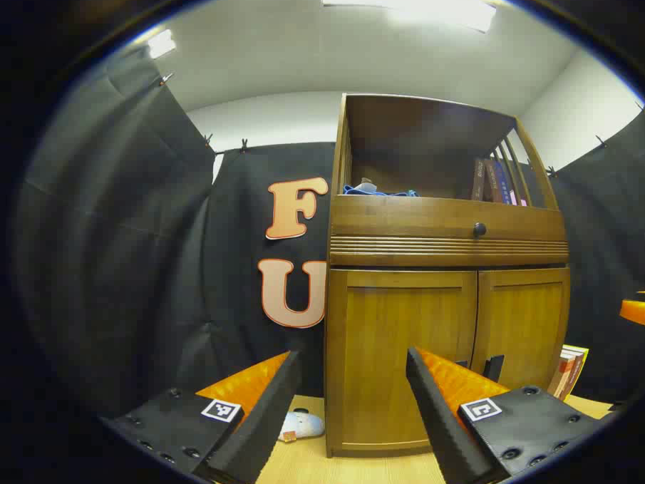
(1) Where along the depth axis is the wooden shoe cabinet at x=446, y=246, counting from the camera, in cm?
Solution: 35.8 centimeters
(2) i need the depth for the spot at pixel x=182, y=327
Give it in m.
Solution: 0.716 meters
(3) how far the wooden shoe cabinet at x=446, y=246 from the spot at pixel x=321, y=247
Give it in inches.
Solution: 24.0 inches
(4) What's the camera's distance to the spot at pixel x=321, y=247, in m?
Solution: 0.925 meters
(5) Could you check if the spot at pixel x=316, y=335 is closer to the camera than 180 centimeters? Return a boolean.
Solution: true
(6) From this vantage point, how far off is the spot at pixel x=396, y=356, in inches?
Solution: 13.3 inches
